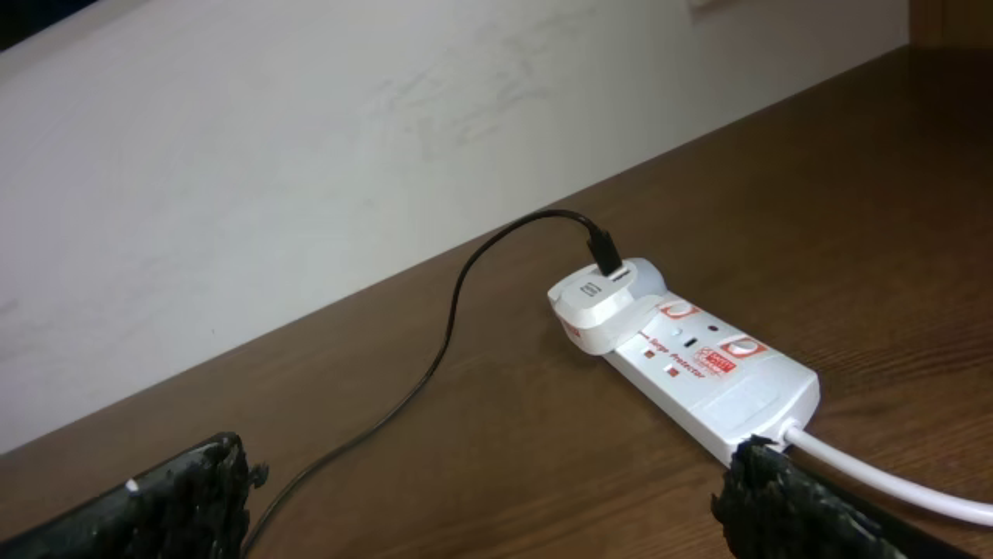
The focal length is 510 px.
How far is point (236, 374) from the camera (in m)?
0.586
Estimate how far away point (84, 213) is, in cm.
55.8
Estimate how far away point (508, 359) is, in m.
0.405
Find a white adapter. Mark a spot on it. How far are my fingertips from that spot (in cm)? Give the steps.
Where the fingertips would meet: pixel (491, 463), depth ≈ 9.5 cm
White adapter: pixel (730, 387), depth ≈ 26.5 cm
Ahead = object depth − fingertip depth = 26.5 − 9.5 = 17.0 cm
Right of the fingertips ≈ 12.6 cm
Down from the fingertips ≈ 2.3 cm
Total distance = √(ahead² + right² + down²) = √(17.0² + 12.6² + 2.3²) = 21.3 cm
